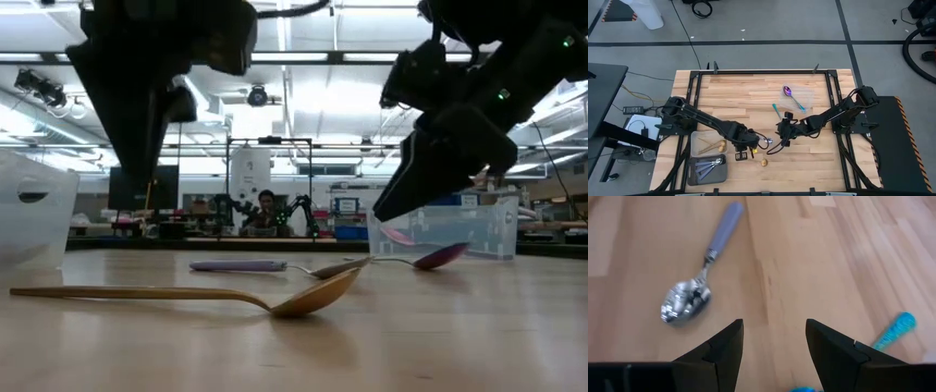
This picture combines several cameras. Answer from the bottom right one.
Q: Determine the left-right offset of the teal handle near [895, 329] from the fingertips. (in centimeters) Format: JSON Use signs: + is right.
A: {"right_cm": 13.1}
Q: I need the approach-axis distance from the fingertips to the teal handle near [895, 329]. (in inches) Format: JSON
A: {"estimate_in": 2.5}
